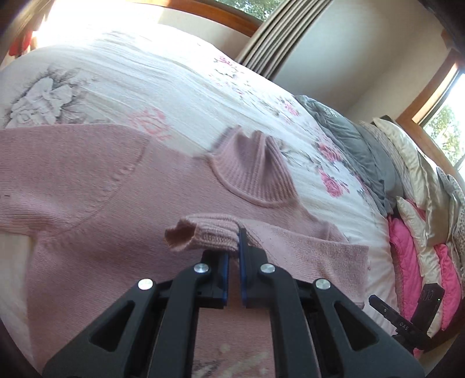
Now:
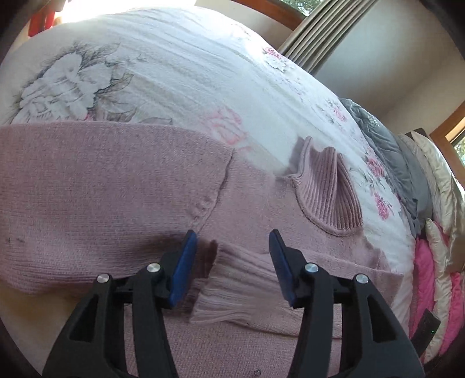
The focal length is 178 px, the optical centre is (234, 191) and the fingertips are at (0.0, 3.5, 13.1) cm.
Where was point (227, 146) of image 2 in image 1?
[147, 134]
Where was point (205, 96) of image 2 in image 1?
[136, 101]
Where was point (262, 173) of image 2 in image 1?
[177, 153]
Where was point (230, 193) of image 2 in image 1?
[145, 165]
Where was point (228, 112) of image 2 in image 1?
[153, 111]
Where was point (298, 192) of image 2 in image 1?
[216, 167]
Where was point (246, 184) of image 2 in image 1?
[160, 160]
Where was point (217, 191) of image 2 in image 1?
[133, 164]
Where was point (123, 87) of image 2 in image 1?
[79, 101]
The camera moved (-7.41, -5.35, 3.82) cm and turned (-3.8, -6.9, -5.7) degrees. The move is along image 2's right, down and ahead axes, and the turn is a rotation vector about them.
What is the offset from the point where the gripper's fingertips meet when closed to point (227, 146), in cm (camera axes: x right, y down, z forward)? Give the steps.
Same point in image 1: (147, 134)
Lens distortion: too large to triangulate
Estimated depth ~ 17.7 cm
Right of the camera = (x - centre x) * depth / focal length = (227 - 234) * 17.7 / 178 = -0.7 cm
Down from the camera = (y - centre y) * depth / focal length = (146 - 191) * 17.7 / 178 = -4.5 cm
Offset = (right, down, depth) - fingertips = (-0.7, -4.5, 17.7) - (0.0, 3.5, 13.1) = (-0.7, -8.0, 4.6) cm
Is that point where the fingertips would close? no
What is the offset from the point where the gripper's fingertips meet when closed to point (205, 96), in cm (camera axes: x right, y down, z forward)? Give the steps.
Same point in image 1: (136, 101)
Lens distortion: too large to triangulate
Estimated depth ~ 19.2 cm
Right of the camera ~ -3.5 cm
Down from the camera ~ -11.5 cm
Offset = (right, down, depth) - fingertips = (-3.5, -11.5, 19.2) - (0.0, 3.5, 13.1) = (-3.5, -15.0, 6.1) cm
Is that point where the fingertips would close? no
